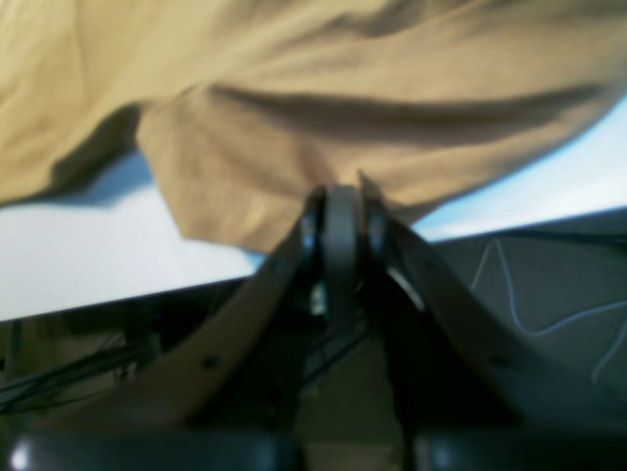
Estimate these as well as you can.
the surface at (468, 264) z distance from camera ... 29.9in.
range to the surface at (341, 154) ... 4.8in.
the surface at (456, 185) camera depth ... 4.0in.
